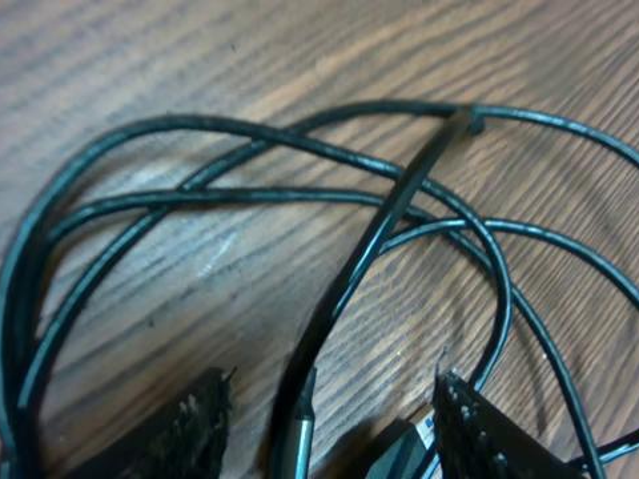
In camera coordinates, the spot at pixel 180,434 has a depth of 6.7 centimeters.
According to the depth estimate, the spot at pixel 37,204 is 11.8 centimeters from the camera.
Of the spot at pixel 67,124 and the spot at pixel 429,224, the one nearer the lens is the spot at pixel 67,124.
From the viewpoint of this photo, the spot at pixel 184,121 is 12.8 centimeters away.
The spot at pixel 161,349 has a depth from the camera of 12.8 centimeters.
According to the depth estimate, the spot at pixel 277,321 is 13.9 centimeters from the camera.
